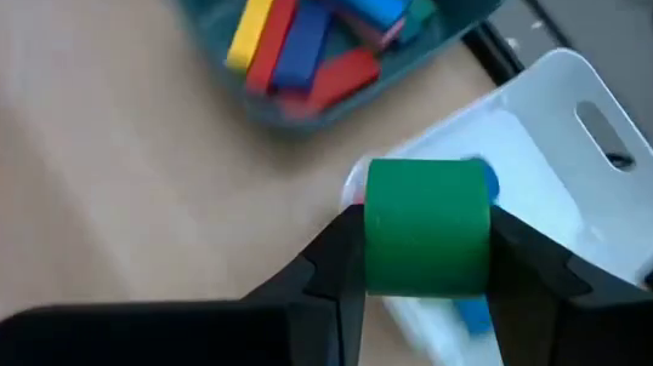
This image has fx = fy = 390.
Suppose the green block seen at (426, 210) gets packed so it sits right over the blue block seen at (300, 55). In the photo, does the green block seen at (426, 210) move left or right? left
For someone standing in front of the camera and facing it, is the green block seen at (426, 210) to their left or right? left
